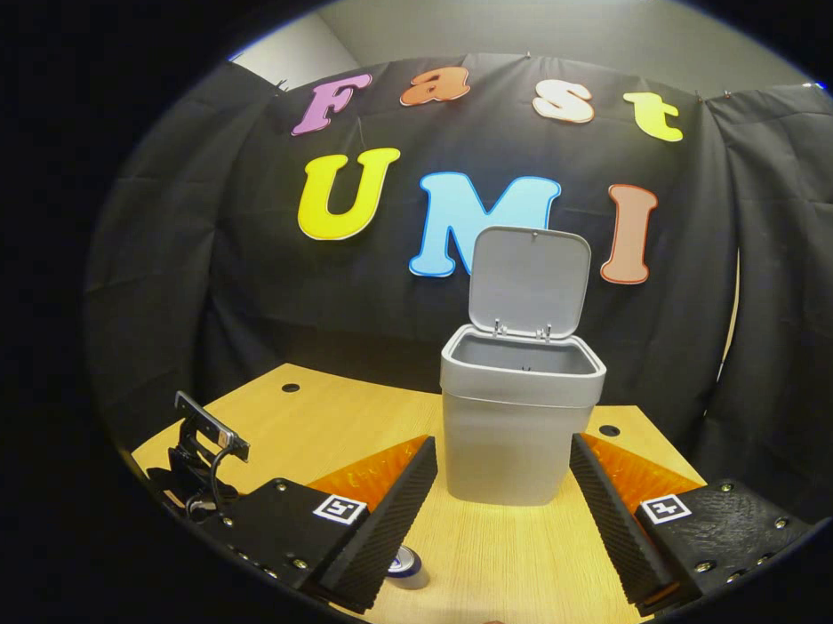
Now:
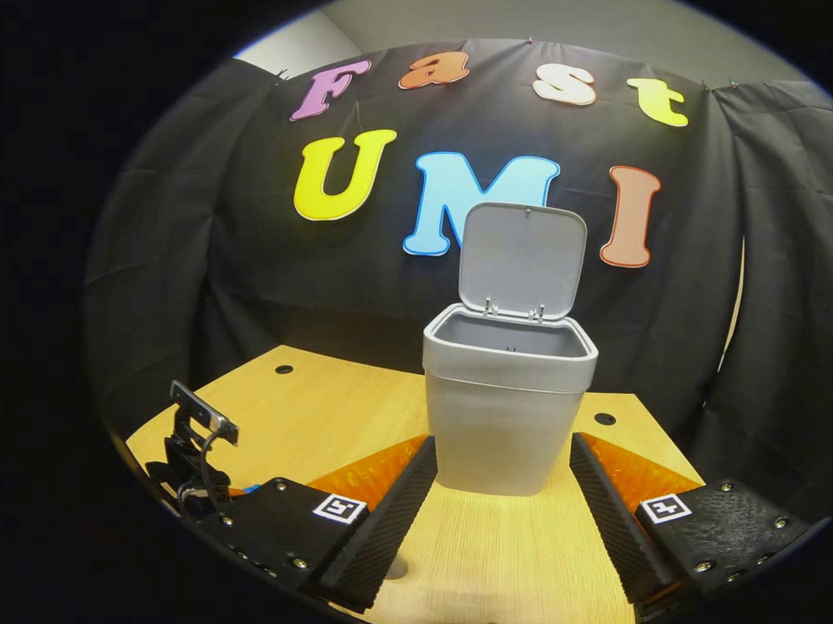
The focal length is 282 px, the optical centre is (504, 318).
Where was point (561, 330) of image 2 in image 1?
[568, 348]
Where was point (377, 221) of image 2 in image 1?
[382, 241]
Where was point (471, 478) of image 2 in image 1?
[485, 491]
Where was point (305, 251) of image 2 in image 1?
[309, 269]
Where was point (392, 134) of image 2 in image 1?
[395, 153]
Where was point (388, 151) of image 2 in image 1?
[392, 170]
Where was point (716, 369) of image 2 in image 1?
[715, 378]
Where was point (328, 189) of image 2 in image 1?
[332, 208]
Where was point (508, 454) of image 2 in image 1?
[522, 467]
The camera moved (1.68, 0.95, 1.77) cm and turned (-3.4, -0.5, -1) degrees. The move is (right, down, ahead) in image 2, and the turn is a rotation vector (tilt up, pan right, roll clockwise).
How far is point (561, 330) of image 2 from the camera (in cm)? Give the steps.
In image 1: (568, 348)
Lens distortion: small
Without the rotation = (568, 348) rotated by (3.4, 0.5, 1) degrees = (570, 332)
Shift in x = 570 − 561 = 9 px, too small to triangulate
Depth ≈ 44.1 cm
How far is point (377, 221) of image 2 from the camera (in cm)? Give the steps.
In image 1: (382, 241)
Lens distortion: too large to triangulate
Depth ≈ 58.0 cm
